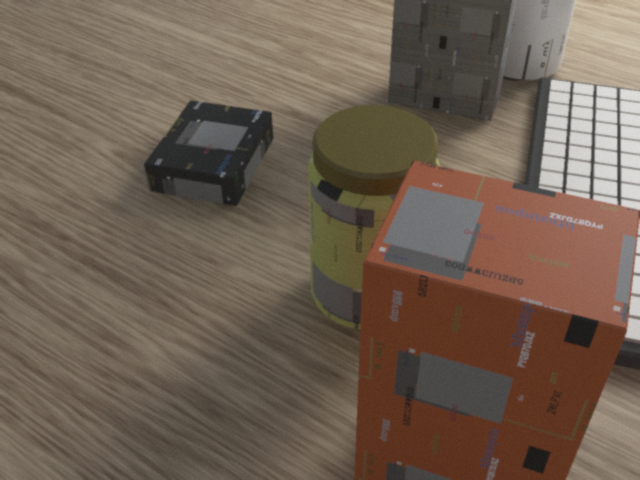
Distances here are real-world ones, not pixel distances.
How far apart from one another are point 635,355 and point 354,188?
0.19 metres

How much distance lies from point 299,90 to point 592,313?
46.1 cm

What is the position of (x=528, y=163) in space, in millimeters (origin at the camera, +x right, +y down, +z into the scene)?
(158, -58, 570)

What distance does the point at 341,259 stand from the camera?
1.391ft

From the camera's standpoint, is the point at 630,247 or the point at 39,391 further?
the point at 39,391

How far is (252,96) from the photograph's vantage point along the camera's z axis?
66.5 cm

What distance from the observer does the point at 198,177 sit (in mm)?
545

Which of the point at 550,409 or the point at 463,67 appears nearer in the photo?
the point at 550,409

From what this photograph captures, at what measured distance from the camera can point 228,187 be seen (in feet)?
1.78

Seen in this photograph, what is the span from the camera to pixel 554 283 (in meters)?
0.26

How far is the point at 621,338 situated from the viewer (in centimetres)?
25.2

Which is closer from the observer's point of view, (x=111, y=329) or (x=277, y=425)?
(x=277, y=425)

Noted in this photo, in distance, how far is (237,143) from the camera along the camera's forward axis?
1.858 feet

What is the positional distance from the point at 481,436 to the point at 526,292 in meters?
0.08

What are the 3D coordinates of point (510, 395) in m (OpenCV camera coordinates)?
(0.074, 0.060, 0.291)

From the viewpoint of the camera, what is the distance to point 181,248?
522 millimetres

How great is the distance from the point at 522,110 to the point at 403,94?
4.07 inches
